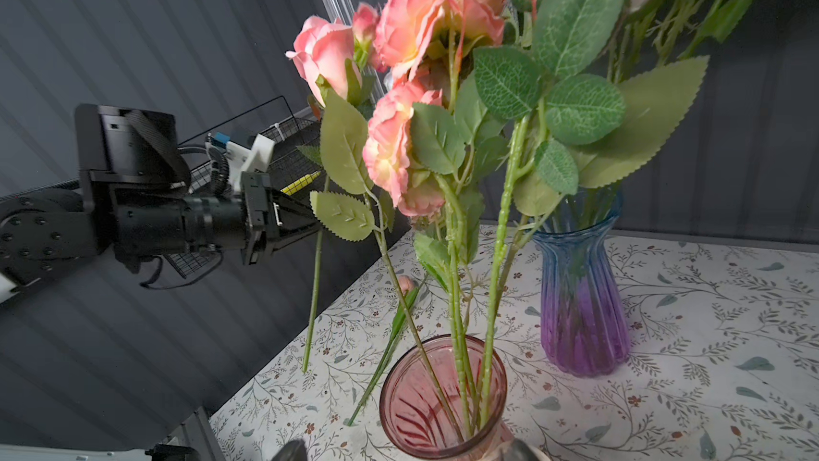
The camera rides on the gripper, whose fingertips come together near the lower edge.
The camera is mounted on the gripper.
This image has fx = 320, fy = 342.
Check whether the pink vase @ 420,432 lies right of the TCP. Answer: Yes
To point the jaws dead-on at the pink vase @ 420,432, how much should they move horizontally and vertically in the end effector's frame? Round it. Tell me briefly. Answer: Go 1 centimetre right and 14 centimetres down.
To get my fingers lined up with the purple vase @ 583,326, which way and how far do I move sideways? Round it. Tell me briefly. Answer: 21 centimetres right, roughly.
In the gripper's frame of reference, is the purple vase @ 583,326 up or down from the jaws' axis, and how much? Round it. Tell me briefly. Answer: Shift 13 centimetres down.
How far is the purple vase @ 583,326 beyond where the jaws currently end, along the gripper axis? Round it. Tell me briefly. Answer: Around 25 centimetres forward.
